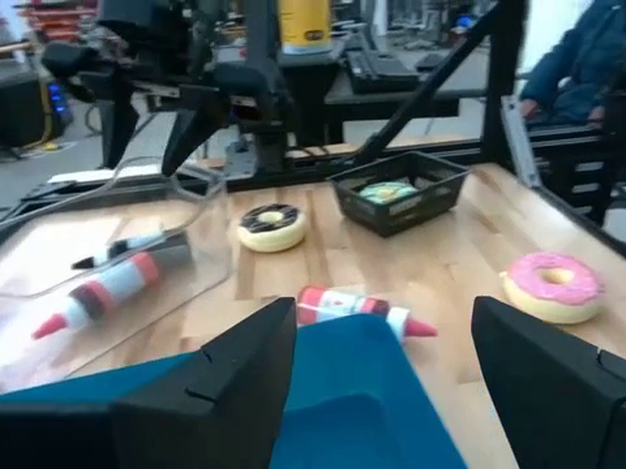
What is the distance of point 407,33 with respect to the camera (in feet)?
15.240

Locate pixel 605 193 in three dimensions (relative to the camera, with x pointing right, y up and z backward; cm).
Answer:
(52.6, 7.4, -71.3)

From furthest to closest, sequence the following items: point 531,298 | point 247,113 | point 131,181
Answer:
point 131,181 → point 247,113 → point 531,298

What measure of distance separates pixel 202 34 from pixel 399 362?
324mm

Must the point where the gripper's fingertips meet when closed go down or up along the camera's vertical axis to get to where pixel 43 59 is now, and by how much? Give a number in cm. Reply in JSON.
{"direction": "up", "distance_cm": 16.7}

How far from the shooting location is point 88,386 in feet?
0.873

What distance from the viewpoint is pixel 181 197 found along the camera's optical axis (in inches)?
25.98

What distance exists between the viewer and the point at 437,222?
525 millimetres

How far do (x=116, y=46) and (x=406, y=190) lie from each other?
13.67 inches

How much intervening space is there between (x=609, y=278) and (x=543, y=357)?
1.341 feet

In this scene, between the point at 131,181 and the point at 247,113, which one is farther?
the point at 131,181

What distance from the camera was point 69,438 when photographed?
0.037 m

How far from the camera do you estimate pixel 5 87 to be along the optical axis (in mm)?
3760

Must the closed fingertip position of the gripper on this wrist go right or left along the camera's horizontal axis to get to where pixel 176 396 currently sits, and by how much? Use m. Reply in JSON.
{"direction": "left", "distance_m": 0.038}

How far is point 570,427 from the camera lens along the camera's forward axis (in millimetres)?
64

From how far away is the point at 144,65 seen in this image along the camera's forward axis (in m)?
0.372

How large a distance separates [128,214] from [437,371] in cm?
50.1

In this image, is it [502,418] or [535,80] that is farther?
[535,80]

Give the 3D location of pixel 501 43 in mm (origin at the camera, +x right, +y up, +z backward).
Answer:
(275, 279, -593)

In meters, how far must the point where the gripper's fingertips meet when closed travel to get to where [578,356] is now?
0.048

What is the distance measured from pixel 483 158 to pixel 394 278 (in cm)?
36.2

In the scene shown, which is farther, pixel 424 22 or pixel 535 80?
pixel 424 22

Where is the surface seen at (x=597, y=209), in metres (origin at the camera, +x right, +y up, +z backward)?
(0.519, 0.047, -0.725)

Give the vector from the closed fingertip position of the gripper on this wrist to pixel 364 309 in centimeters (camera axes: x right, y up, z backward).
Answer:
(2.4, -4.2, -23.7)

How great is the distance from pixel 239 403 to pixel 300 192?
0.588 meters

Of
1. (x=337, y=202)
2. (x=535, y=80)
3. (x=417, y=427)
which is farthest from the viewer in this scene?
(x=535, y=80)

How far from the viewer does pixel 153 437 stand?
0.144 ft
